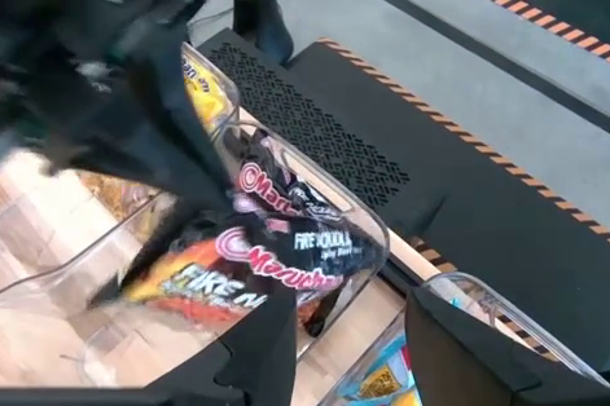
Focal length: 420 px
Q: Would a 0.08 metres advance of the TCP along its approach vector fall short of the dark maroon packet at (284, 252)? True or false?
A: true
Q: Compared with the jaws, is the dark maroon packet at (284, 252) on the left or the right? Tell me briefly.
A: Left!
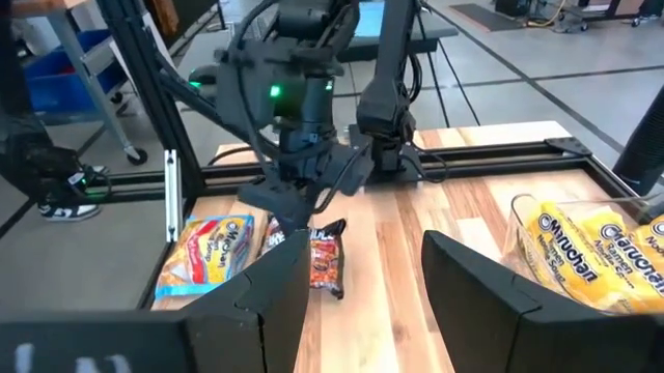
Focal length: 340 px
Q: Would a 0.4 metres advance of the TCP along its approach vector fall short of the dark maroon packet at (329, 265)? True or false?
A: false
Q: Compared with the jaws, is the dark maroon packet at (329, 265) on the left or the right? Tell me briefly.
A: Left!
